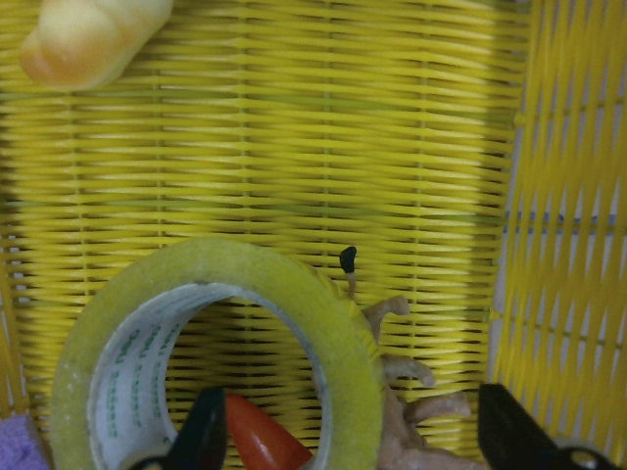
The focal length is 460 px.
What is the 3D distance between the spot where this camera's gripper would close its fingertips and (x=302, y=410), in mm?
71

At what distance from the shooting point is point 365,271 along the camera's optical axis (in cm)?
20.7

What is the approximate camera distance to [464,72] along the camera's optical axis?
0.616 feet

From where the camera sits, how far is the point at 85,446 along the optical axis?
0.495ft

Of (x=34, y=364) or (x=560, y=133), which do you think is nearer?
(x=560, y=133)

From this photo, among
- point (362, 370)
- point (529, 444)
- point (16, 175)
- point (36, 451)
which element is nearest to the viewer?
point (529, 444)

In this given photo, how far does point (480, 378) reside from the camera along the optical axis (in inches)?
8.76

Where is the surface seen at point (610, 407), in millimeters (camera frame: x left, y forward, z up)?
(-101, 154, -58)

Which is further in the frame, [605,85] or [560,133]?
[560,133]

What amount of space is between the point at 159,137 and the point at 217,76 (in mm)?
35

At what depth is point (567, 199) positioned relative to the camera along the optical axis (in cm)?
17.3

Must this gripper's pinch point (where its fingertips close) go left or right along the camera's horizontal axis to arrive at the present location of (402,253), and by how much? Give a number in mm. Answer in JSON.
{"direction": "right", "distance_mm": 28}

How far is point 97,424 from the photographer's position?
0.153 metres

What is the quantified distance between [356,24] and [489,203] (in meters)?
0.095

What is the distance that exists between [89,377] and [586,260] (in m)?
0.179

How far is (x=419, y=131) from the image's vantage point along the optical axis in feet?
0.630

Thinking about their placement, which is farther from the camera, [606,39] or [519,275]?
[519,275]

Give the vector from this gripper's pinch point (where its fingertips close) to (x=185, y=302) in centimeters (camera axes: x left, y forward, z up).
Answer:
(6.1, 1.2, 3.3)

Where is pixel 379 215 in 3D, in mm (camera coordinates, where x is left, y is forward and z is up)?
(-29, 202, 9)

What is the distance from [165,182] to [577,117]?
16.5cm

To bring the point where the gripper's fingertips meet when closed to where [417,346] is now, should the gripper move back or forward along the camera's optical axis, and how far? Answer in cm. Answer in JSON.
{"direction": "forward", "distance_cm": 5.8}

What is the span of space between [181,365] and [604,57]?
0.211 metres

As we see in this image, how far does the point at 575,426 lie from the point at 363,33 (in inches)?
6.77

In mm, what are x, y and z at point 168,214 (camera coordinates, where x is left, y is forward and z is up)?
(63, 197, 9)

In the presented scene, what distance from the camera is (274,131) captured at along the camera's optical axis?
0.190m

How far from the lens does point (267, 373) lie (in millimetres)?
219

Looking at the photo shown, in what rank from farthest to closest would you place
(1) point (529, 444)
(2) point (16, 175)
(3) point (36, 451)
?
(2) point (16, 175)
(3) point (36, 451)
(1) point (529, 444)
